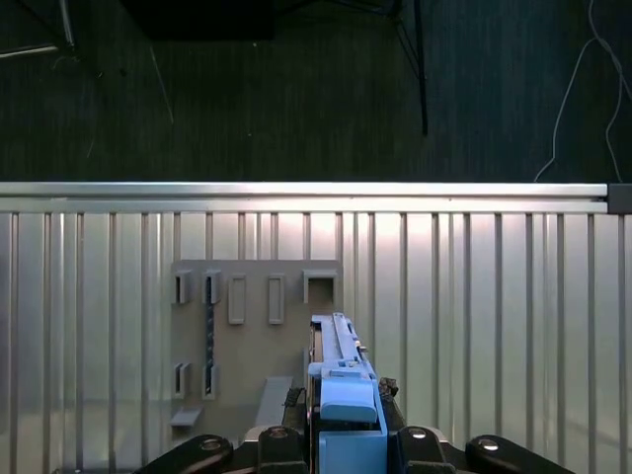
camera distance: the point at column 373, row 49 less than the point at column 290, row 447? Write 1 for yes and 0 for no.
0
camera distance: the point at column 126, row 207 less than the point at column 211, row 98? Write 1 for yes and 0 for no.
1
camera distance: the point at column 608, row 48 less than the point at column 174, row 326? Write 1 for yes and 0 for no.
0
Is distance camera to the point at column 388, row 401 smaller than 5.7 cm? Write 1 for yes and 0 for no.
0
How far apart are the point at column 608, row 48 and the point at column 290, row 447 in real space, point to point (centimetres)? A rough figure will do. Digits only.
176
